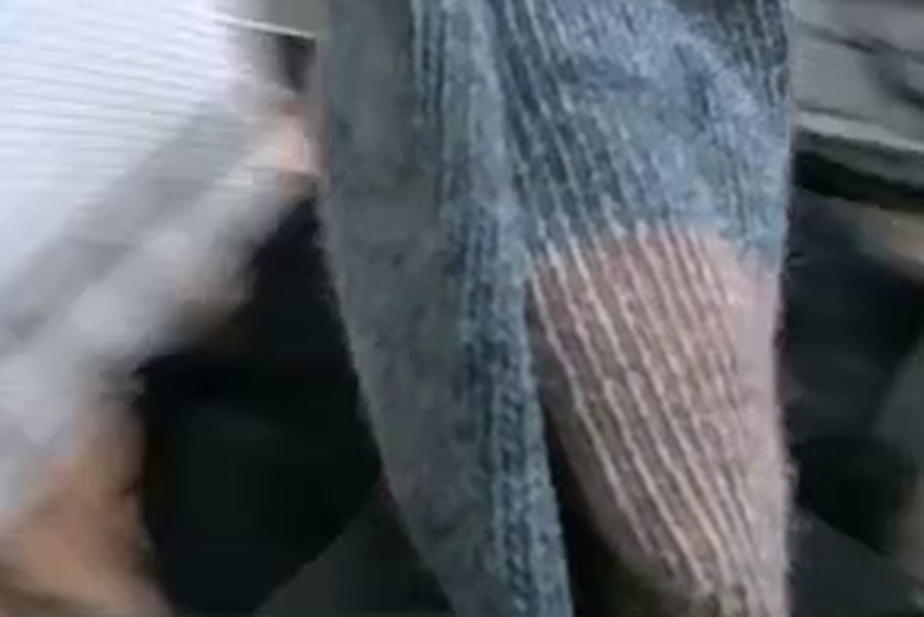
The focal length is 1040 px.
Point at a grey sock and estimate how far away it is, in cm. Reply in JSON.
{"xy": [567, 215], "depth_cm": 7.9}
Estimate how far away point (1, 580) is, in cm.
37.7
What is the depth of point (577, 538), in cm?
7.4
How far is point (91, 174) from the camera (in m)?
0.364
